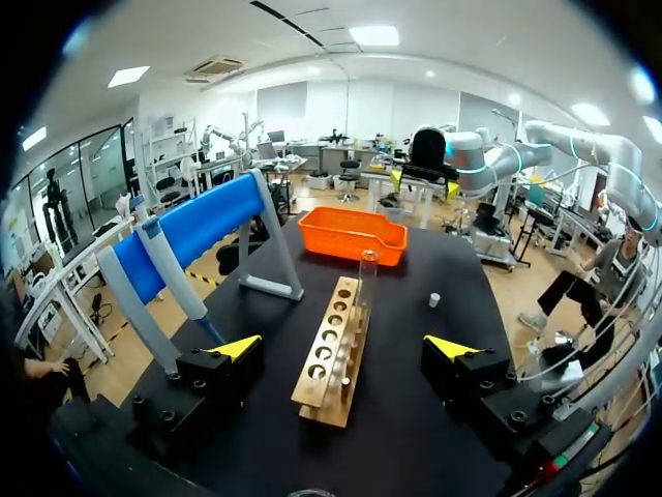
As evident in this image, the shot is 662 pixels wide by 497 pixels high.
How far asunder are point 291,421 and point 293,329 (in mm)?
181

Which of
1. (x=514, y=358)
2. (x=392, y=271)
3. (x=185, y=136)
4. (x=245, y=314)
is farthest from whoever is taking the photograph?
(x=185, y=136)

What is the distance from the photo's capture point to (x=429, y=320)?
1.390 ft

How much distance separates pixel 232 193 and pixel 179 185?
444.5cm

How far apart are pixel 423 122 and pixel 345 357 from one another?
204.32 inches

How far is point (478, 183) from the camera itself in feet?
1.626

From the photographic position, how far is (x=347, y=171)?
380.4 centimetres

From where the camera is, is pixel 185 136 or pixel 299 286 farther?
pixel 185 136

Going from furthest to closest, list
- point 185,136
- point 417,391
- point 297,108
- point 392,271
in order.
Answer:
point 297,108 → point 185,136 → point 392,271 → point 417,391

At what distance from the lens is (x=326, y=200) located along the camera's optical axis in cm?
327.3

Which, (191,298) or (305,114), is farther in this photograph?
(305,114)

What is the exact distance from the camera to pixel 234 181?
294 millimetres

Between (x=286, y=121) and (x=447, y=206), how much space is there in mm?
4472

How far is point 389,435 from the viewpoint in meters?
0.233

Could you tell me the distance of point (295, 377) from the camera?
12.38 inches

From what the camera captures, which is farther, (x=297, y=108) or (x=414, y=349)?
(x=297, y=108)

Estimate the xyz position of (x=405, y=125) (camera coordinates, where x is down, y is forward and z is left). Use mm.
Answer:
(-2992, 4118, -1443)

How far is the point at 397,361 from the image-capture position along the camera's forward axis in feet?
1.129

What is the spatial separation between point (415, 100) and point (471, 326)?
16.837 ft

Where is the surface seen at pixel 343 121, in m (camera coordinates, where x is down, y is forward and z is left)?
(-3.260, 4.475, -0.057)

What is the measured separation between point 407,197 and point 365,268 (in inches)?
131.64

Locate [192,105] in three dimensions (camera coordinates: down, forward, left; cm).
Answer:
(-341.6, 309.5, 328.9)

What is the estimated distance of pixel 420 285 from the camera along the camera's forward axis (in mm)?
520
